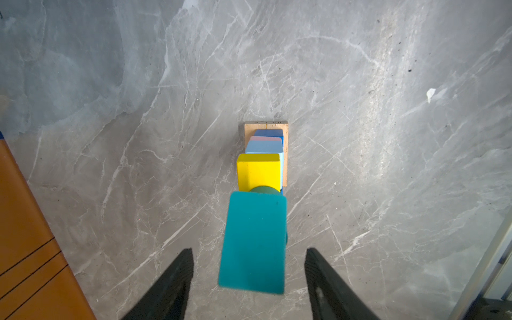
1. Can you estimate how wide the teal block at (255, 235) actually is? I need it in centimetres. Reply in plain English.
The true width of the teal block at (255, 235) is 2.9 cm.
